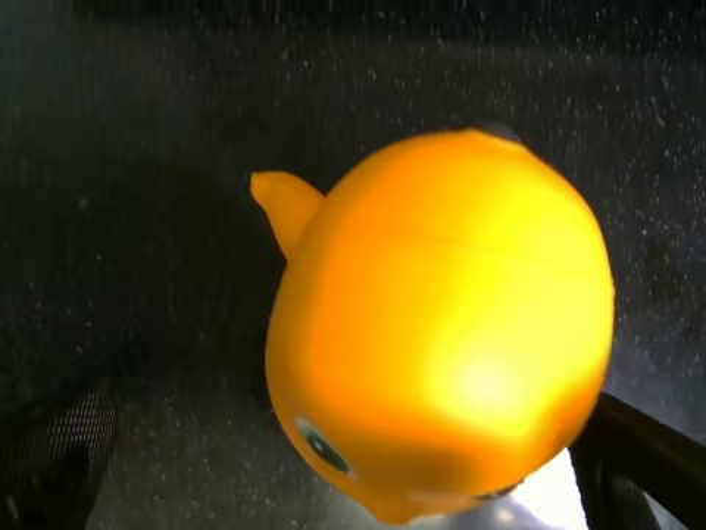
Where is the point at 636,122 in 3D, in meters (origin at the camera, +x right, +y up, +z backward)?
(0.119, 0.060, -0.208)

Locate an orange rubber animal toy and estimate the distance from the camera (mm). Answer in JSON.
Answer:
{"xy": [440, 324], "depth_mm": 72}

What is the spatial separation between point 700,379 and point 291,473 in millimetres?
168

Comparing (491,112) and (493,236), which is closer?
(493,236)

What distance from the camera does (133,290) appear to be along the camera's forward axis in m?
0.197

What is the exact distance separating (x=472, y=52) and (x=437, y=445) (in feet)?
0.611

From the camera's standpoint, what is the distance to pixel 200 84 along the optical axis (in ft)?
0.677

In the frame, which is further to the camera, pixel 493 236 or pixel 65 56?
pixel 65 56

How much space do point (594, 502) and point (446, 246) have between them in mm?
58

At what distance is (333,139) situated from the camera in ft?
0.674

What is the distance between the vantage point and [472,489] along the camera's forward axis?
2.96 inches

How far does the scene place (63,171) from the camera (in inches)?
7.94

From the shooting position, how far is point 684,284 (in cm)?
20.3

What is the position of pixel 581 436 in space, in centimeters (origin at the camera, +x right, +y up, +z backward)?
(4.5, -3.4, -9.7)

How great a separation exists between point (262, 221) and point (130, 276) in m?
0.061

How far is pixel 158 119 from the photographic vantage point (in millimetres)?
205

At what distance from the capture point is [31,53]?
0.206 m
